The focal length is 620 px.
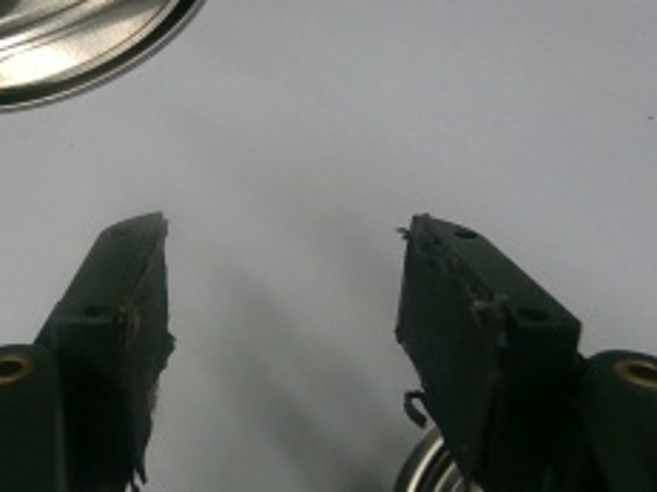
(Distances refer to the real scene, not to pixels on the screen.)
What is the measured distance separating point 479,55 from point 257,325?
0.371 feet

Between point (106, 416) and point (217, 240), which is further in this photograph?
point (217, 240)

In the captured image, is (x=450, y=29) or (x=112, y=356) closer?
(x=112, y=356)

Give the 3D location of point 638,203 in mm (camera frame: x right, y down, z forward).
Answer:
(79, -11, 177)

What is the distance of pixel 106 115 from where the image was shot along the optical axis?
0.187 meters

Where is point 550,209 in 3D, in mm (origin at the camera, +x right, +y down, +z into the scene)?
(57, -10, 175)

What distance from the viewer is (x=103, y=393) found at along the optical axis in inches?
2.75

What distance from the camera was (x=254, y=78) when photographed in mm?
196

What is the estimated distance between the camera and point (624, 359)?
0.077m

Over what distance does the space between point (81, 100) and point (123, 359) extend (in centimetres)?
14.5

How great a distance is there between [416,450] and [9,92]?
0.163 meters

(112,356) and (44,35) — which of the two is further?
(44,35)

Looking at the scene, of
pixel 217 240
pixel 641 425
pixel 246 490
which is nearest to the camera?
pixel 641 425

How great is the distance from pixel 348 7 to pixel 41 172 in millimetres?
116

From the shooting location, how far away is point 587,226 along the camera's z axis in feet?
0.566

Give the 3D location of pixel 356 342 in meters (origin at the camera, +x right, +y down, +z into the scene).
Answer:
(0.006, 0.023, 0.153)

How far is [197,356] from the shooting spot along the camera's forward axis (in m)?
0.149

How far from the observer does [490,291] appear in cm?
8.0

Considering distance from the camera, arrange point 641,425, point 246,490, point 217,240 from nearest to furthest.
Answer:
point 641,425, point 246,490, point 217,240

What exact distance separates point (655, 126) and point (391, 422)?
0.379 feet

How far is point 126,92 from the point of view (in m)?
0.192

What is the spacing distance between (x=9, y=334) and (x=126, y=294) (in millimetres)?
95

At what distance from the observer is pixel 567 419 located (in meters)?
0.074
